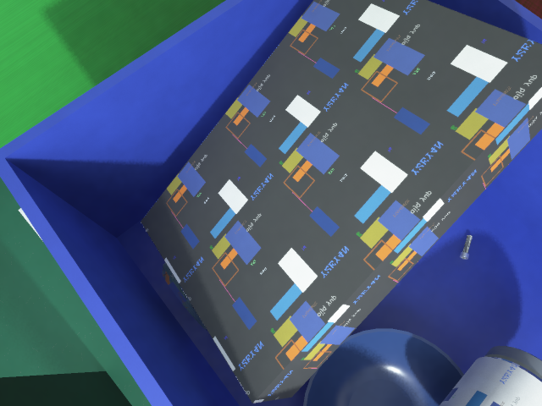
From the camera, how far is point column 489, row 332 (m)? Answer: 0.459
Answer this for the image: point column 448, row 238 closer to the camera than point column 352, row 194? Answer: No.
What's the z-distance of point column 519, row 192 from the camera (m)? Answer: 0.469
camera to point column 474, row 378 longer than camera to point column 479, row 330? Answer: No.
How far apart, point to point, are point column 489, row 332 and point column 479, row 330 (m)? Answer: 0.011
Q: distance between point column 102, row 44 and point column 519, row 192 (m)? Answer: 0.647
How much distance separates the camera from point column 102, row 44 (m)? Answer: 0.692
